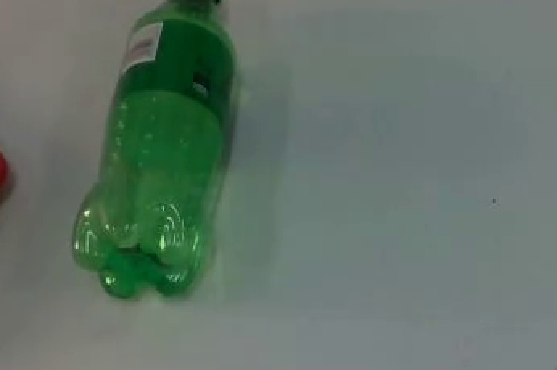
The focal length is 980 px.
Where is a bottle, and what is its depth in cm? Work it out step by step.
Position in the image: (144, 221)
Edges: (110, 114), (224, 148)
Size in pixels = √((224 - 110)² + (148 - 114)²) = 119 px
Actual size ≈ 5.9 cm
Distance from the camera = focal length · actual size / size in pixels = 980 · 5.9 / 119 = 48.6 cm
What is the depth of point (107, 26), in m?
0.64
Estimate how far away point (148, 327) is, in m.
0.48
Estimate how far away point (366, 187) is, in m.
0.54
